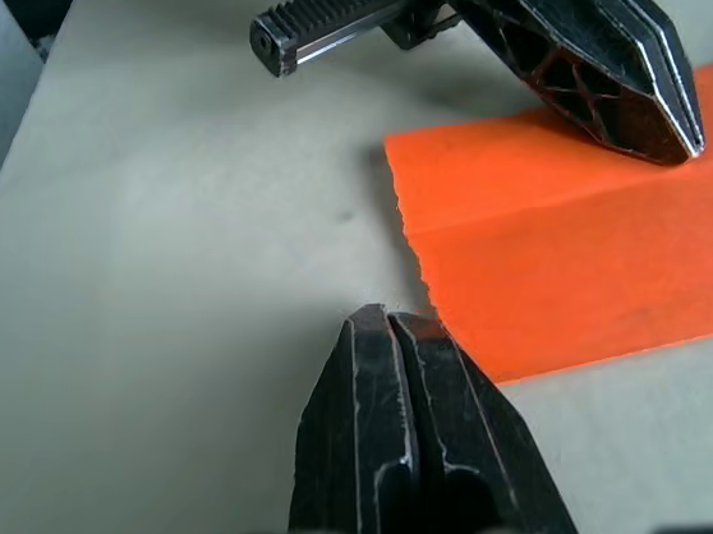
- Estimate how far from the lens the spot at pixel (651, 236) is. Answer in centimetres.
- About 10.5 centimetres.
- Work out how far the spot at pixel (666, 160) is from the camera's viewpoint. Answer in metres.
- Close to 0.114 metres.
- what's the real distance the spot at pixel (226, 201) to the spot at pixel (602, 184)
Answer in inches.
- It's about 3.7 inches.
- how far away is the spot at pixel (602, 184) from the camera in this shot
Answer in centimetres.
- The depth is 11.5 centimetres.
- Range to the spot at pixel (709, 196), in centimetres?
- That's 11.0 centimetres.
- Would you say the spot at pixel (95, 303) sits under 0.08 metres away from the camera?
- no
